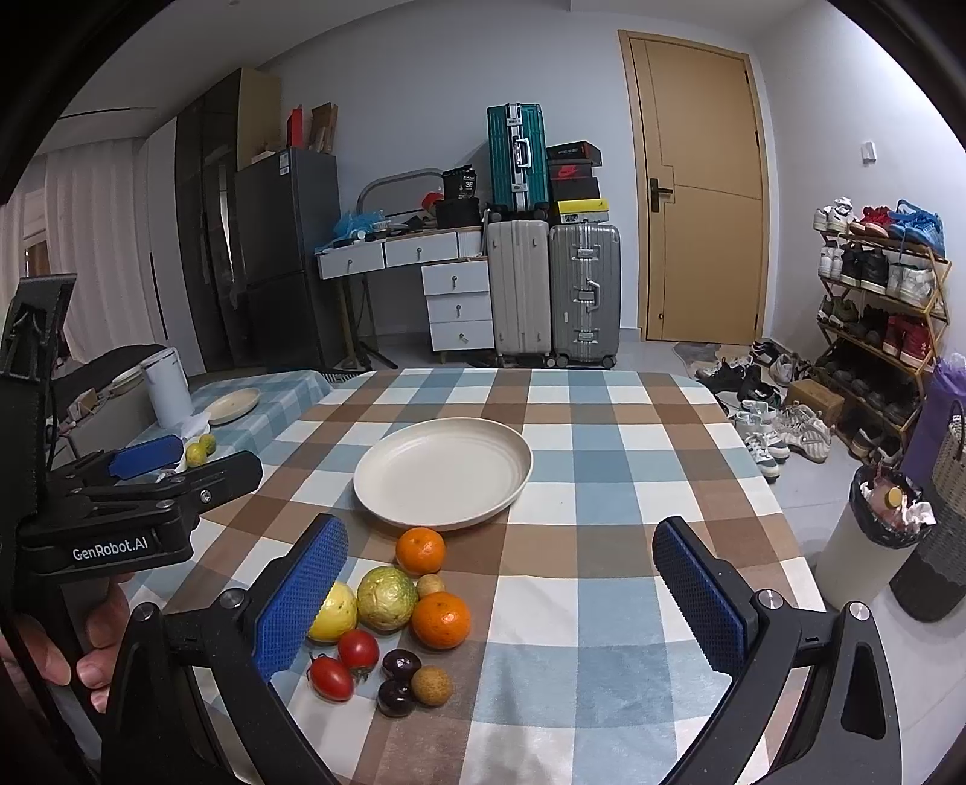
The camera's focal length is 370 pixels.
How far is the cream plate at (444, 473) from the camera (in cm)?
39.7
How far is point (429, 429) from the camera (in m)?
0.470
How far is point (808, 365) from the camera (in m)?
1.412
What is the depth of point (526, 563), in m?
0.296
